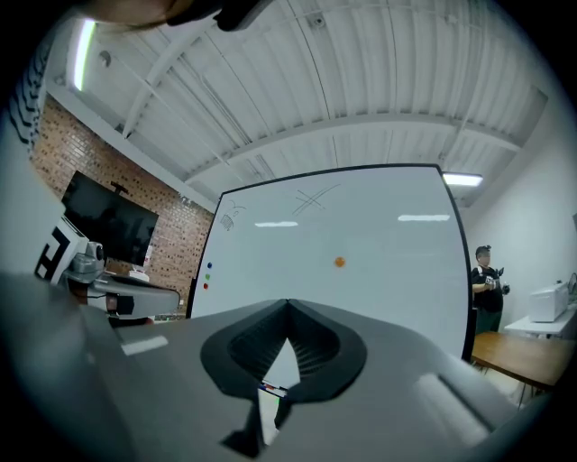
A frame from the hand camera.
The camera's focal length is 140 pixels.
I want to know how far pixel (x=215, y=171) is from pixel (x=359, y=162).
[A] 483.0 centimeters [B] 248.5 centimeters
[B] 248.5 centimeters
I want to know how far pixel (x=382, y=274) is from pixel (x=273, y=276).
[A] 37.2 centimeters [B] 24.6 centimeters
[A] 37.2 centimeters
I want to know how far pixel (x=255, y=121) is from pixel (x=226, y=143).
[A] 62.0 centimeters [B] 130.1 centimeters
[A] 62.0 centimeters
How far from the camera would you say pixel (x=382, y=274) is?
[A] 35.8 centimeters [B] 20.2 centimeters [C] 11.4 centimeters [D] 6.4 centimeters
[A] 35.8 centimeters
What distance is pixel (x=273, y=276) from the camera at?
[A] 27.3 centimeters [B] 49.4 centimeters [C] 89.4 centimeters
[B] 49.4 centimeters
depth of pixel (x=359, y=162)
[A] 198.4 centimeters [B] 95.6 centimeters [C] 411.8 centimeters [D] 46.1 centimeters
[A] 198.4 centimeters
